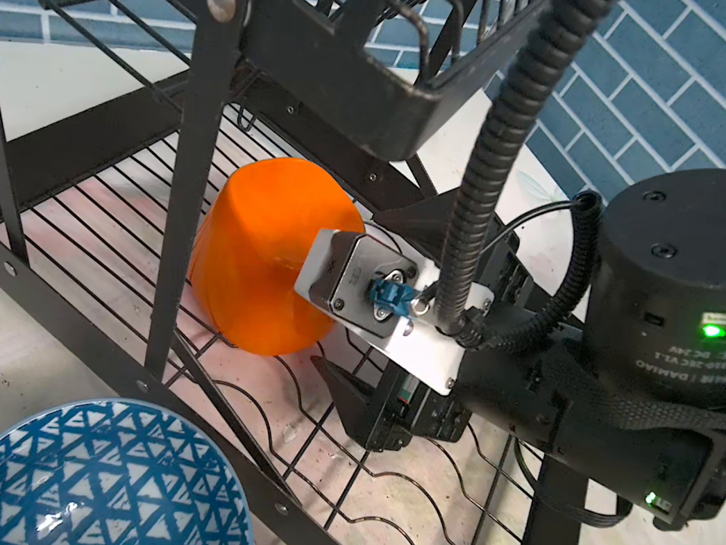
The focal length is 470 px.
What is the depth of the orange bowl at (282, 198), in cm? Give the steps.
Physical size ≈ 12.2 cm
Edge pixels: (242, 348), (303, 160)
Size in the image = sqrt((303 - 242)^2 + (348 - 160)^2) = 198 px
Depth = focal length * physical size / size in the image = 470 * 12.2 / 198 = 29.0 cm
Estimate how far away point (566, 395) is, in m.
0.179
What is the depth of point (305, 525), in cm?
24.8
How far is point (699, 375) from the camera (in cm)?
13.4
